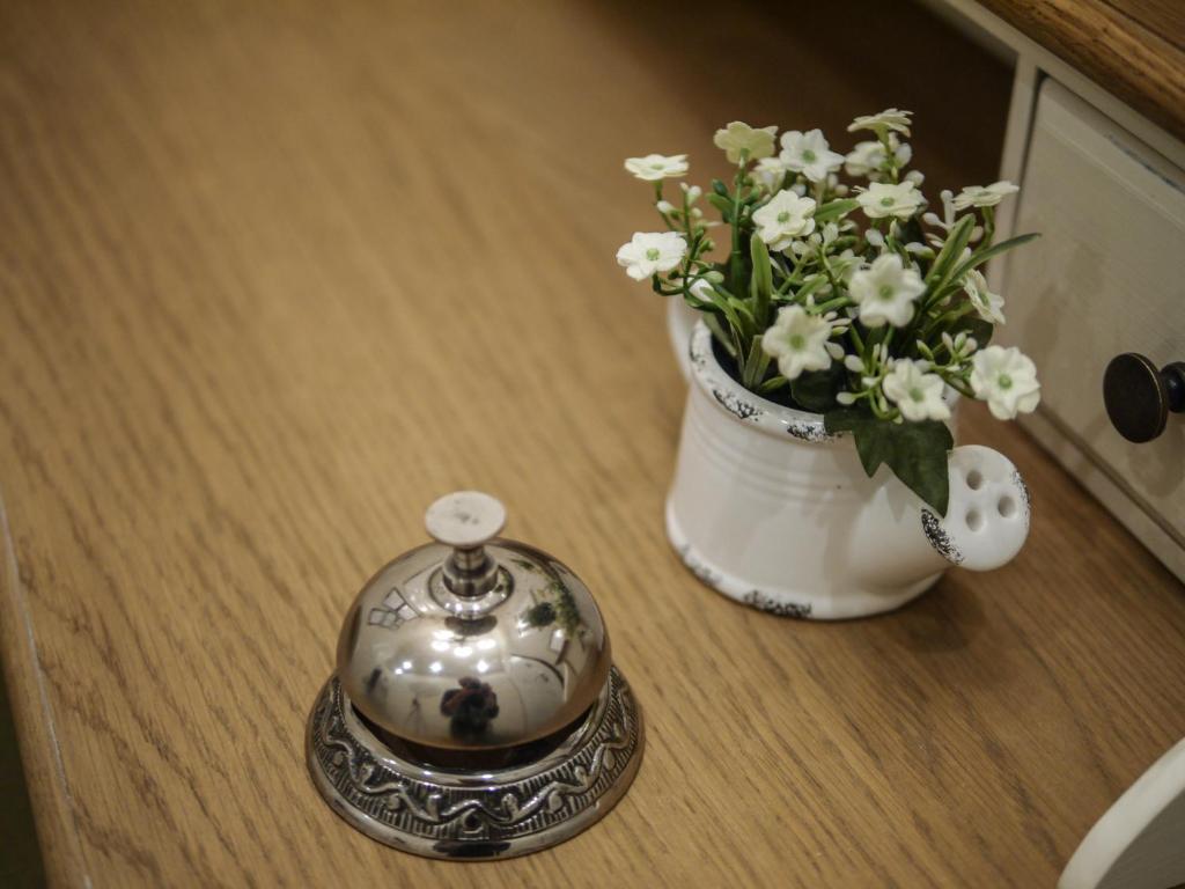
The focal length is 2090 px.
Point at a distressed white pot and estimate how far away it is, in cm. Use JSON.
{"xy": [819, 507], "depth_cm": 59.4}
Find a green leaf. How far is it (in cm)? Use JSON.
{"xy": [900, 450], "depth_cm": 56.4}
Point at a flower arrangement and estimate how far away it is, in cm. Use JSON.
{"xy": [845, 286], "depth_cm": 57.0}
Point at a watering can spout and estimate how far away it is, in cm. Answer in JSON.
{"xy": [950, 535], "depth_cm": 57.3}
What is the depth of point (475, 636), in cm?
53.8
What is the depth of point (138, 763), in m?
0.571
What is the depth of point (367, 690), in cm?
54.2
